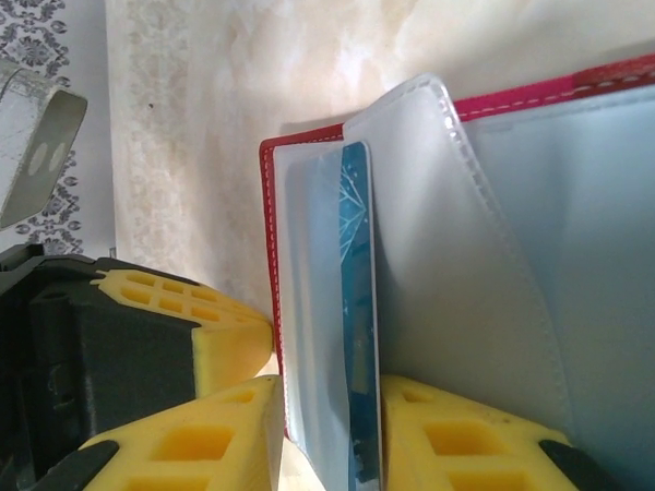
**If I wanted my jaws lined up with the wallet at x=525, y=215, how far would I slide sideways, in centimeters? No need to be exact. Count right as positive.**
3

